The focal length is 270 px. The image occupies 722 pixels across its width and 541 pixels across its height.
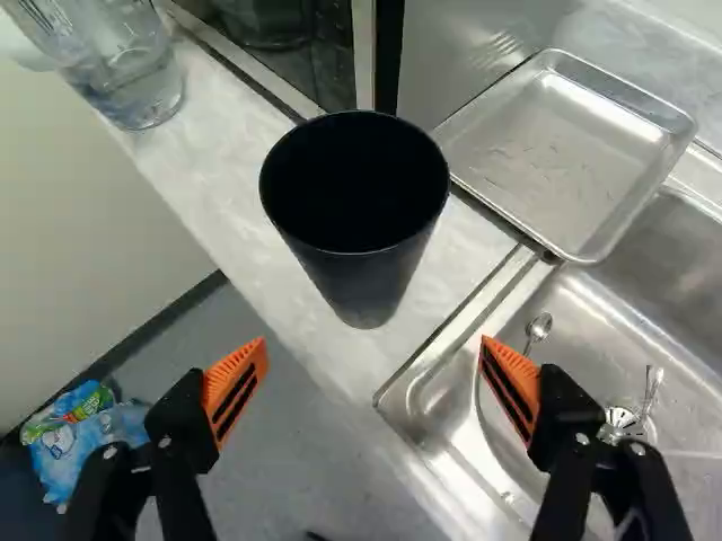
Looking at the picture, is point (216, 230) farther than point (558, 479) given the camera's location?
Yes

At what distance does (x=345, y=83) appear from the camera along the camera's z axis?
0.784 feet

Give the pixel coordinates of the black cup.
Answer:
(359, 254)

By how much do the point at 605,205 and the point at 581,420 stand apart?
1.028 feet

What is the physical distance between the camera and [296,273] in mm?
284

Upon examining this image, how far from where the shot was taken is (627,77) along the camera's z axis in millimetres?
371

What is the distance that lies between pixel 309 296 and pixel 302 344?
4.8cm

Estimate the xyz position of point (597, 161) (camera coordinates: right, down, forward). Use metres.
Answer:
(0.291, -0.156, 0.341)

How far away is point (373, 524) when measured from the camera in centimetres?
82.9

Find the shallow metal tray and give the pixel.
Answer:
[553, 152]

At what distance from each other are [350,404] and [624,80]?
0.569m

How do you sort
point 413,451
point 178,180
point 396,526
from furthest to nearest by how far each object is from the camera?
point 396,526, point 178,180, point 413,451

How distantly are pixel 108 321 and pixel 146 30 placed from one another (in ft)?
3.303

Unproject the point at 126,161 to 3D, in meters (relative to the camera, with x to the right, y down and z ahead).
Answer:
(-0.582, -0.285, 0.617)

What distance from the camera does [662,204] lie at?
0.337 m

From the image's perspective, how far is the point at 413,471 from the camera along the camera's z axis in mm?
217

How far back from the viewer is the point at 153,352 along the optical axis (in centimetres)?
105.8

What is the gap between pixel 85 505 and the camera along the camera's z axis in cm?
7.9

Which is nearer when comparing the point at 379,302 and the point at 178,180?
the point at 379,302
